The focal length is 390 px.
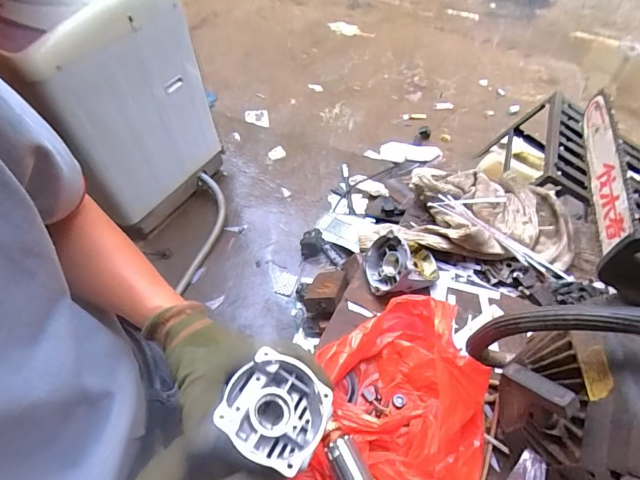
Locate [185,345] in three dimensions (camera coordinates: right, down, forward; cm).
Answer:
(-12.0, 9.5, 35.1)

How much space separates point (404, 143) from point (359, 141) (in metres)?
0.319

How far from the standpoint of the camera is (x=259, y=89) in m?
2.675

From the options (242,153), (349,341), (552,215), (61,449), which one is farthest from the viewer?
(242,153)

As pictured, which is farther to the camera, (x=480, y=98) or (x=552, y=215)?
(x=480, y=98)

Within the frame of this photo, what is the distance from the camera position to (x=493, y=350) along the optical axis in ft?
1.815

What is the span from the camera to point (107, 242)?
405mm

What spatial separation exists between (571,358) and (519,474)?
0.130 metres

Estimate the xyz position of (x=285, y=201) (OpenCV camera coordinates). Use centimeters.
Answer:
(-16.3, -18.3, 185.4)

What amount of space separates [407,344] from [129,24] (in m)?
1.456

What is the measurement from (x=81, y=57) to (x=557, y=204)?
5.506 feet

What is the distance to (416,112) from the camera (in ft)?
8.321

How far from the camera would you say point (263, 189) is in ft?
6.244

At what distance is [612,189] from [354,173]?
1.428 m

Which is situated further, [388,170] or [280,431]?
[388,170]

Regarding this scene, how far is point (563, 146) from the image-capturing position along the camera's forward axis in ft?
3.715

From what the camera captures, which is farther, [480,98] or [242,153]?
[480,98]

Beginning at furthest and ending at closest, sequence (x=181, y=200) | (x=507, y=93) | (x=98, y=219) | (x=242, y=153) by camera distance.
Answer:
(x=507, y=93)
(x=242, y=153)
(x=181, y=200)
(x=98, y=219)

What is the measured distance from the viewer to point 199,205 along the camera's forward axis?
181.1cm

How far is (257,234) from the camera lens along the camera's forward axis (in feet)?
5.764

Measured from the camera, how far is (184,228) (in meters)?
1.692

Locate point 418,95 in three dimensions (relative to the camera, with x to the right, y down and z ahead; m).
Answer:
(0.652, -0.957, 2.590)

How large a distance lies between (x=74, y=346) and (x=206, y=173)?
1.664 metres
